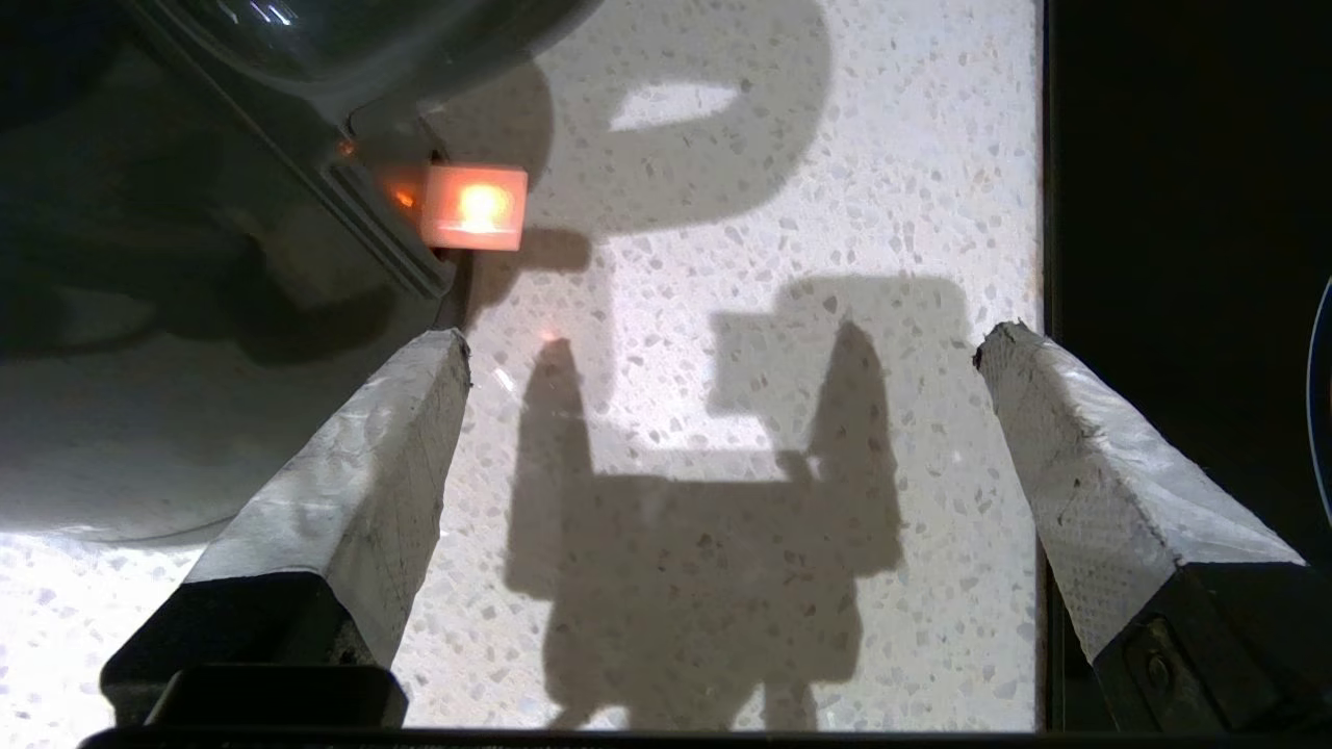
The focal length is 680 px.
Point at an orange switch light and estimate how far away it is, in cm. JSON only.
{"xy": [474, 204], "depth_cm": 14.4}
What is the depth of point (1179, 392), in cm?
17.8
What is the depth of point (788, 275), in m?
0.19
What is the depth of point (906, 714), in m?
0.16
